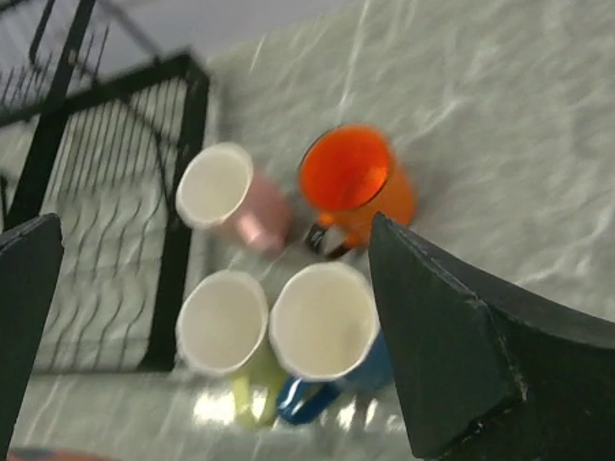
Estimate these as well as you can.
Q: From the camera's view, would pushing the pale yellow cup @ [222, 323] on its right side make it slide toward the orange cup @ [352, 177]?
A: no
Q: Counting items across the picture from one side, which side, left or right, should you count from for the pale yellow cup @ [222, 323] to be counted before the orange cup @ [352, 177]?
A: left
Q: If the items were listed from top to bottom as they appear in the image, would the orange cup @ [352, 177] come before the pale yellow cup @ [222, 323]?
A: yes
